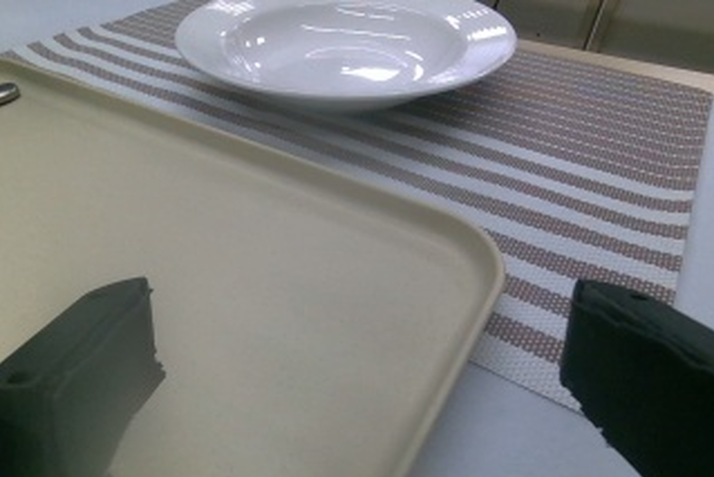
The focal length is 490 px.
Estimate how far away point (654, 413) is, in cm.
7.5
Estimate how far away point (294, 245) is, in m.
0.202
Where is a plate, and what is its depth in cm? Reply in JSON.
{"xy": [327, 54], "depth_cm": 34.5}
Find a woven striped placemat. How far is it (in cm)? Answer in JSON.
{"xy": [556, 151], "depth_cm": 25.7}
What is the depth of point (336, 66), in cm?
33.0
